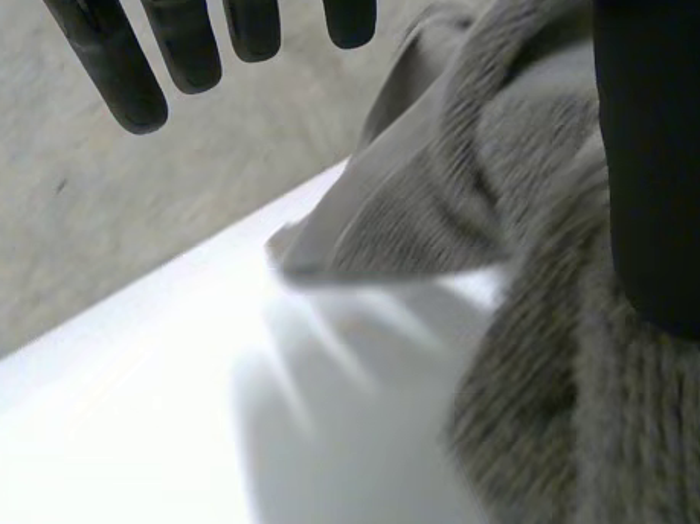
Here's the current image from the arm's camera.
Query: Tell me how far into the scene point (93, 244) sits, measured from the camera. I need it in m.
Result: Roughly 0.506 m.
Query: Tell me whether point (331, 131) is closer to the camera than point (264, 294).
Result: No.
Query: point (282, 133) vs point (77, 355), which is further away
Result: Point (282, 133).
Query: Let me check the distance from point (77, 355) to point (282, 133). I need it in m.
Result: Roughly 0.250 m.
